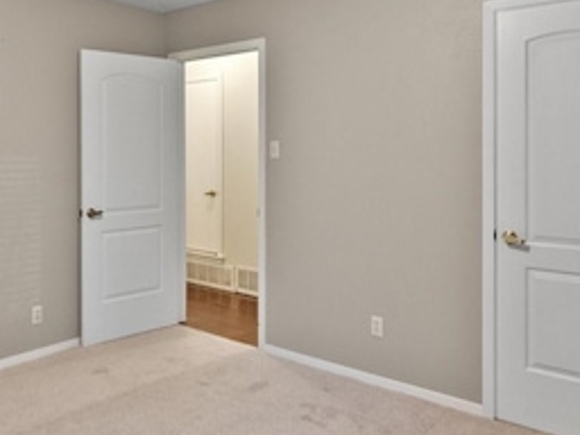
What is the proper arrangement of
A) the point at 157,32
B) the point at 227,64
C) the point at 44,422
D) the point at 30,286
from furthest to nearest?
the point at 227,64 → the point at 157,32 → the point at 30,286 → the point at 44,422

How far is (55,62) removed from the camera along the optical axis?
12.6 ft

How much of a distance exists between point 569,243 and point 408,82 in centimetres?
113

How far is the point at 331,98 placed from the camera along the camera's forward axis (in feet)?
12.4

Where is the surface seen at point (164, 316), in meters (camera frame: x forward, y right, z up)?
(4.66, -0.97, -0.73)

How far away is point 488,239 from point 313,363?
137cm

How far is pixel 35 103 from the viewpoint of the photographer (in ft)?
12.3

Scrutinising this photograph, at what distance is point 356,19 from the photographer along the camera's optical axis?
11.9 ft

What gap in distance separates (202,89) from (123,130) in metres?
1.81

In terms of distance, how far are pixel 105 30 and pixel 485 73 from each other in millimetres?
2542

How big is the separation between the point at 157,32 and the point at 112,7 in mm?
476

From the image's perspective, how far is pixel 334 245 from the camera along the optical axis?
3880mm

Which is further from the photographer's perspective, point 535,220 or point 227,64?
point 227,64

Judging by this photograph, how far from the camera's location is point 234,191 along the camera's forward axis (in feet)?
19.2

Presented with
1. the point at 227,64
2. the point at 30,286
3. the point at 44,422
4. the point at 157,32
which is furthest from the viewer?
the point at 227,64

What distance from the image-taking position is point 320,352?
4.01m

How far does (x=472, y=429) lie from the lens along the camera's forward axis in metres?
3.27

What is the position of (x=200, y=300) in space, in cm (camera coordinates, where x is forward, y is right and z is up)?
(570, -85, -74)

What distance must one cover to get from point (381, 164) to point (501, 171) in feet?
2.15

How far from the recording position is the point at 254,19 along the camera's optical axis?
4.09 meters

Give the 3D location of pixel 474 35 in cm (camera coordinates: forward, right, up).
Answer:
(327, 92, 94)

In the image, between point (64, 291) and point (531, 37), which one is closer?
point (531, 37)

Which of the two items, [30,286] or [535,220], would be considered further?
[30,286]
